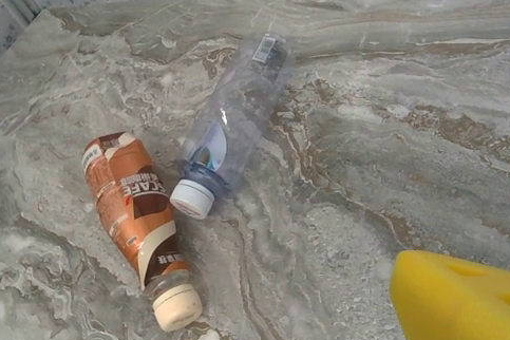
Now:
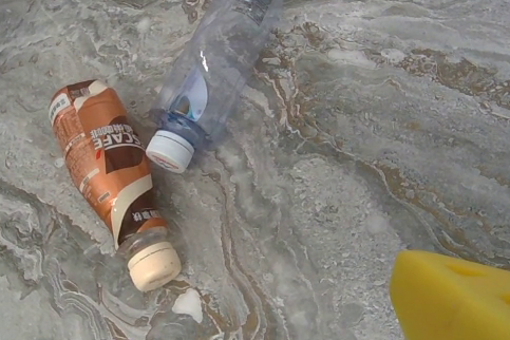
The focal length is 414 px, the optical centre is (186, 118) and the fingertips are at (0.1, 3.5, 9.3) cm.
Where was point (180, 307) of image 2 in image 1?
out of view
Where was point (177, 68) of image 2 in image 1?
[199, 121]
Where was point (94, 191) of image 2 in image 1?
[123, 235]
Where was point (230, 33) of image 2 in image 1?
[247, 88]
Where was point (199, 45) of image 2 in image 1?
[218, 100]
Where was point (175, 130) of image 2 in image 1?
[197, 179]
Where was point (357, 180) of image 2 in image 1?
[366, 228]
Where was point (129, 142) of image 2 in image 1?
[155, 189]
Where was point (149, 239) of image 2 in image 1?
[173, 281]
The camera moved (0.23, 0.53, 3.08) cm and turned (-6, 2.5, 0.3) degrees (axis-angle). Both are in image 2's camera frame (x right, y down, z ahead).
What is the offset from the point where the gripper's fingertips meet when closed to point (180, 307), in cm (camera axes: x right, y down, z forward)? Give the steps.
In image 1: out of view, so can't triangulate
Depth: about 26.3 cm
Right of the camera = (x - centre x) * depth / focal length = (180 - 186) * 26.3 / 414 = -0.4 cm
Down from the camera = (y - centre y) * depth / focal length = (307 - 118) * 26.3 / 414 = 12.0 cm
Offset = (right, down, depth) - fingertips = (-0.4, 12.0, 26.3) - (0.1, 3.5, 9.3) = (-0.5, 8.5, 17.0) cm
Between the fingers? no
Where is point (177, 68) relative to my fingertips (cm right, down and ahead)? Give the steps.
In image 1: (199, 121)
Lens distortion: small
Without the rotation = (199, 121) rotated by (6, -2.5, -0.3) degrees = (181, 77)
Shift in y = 77 - 68 = 9 px, too small to triangulate
Depth: about 33.2 cm
Right of the camera = (x - centre x) * depth / focal length = (177 - 186) * 33.2 / 414 = -0.7 cm
Down from the camera = (y - centre y) * depth / focal length = (68 - 118) * 33.2 / 414 = -4.0 cm
Offset = (right, down, depth) - fingertips = (-0.7, -4.0, 33.2) - (0.1, 3.5, 9.3) = (-0.8, -7.5, 23.9) cm
Between the fingers? no
